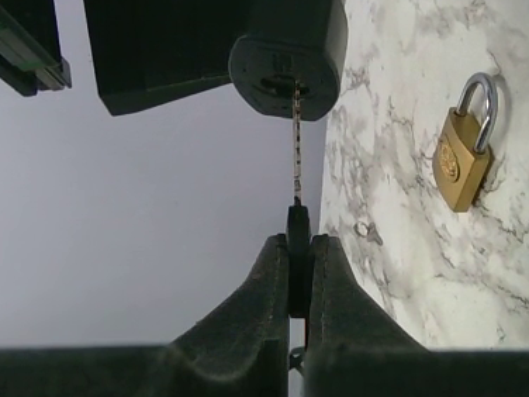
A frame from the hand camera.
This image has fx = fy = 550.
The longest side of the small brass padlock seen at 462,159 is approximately 6 cm.
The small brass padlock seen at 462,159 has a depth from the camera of 23 cm.
